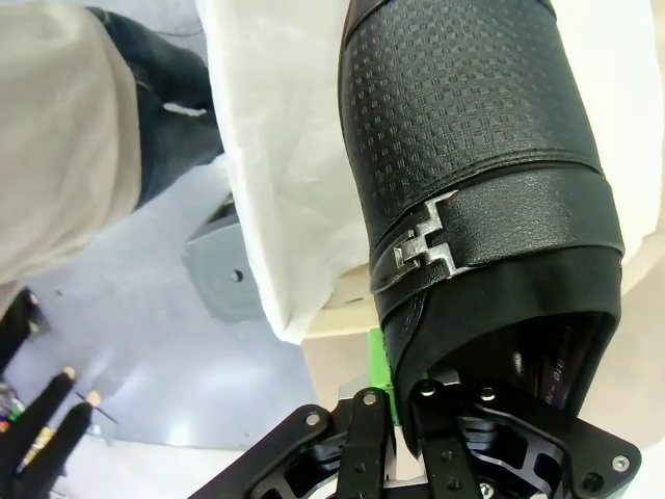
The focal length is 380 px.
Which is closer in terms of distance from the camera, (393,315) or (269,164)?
(393,315)

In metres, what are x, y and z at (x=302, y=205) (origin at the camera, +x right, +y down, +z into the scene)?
(-0.025, -0.040, 0.297)

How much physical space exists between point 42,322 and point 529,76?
237.0cm

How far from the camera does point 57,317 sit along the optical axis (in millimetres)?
1626

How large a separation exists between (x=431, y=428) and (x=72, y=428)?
226.0cm

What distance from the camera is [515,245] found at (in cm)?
9.0

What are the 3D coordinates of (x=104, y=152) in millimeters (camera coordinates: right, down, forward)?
(-263, -118, 365)

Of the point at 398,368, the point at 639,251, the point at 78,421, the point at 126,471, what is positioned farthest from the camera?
the point at 126,471

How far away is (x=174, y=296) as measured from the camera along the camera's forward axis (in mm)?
1474

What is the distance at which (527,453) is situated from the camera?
85mm

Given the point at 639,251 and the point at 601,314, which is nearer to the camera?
the point at 601,314

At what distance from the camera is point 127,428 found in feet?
6.206

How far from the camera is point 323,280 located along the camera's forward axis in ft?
1.028

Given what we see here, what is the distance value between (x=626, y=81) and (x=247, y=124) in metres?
0.315

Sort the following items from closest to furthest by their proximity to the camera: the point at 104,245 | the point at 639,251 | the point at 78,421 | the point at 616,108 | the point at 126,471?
the point at 616,108, the point at 639,251, the point at 104,245, the point at 78,421, the point at 126,471

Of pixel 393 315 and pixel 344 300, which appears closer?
pixel 393 315

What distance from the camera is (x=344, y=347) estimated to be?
408 mm

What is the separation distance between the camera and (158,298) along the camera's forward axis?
148.9cm

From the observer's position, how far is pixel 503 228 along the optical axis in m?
0.093

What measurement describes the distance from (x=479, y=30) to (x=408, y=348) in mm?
104

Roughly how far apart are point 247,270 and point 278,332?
0.681 metres

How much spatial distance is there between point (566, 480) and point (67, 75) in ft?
1.465

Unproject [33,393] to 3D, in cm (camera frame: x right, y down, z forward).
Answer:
(-216.9, 99.7, 196.3)
